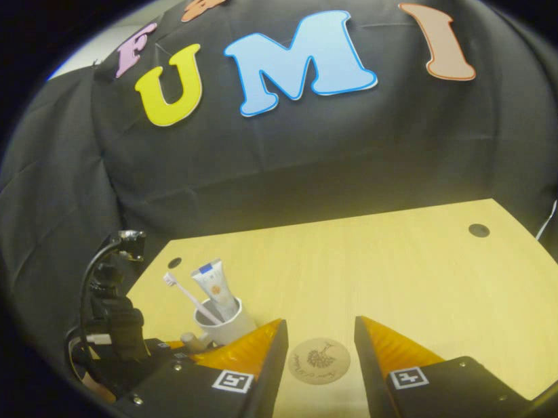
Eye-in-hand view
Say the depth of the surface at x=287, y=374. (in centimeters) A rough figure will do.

23 centimeters from the camera.

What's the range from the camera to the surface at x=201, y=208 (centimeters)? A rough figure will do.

Roughly 77 centimeters.

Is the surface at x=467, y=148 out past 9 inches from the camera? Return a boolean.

true

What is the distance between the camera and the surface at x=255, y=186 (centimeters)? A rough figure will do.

I'd say 66 centimeters.

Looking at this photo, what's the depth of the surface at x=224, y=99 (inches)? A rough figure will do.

I'd say 22 inches.

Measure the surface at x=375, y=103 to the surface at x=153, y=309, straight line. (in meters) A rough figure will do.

I get 0.80 meters.

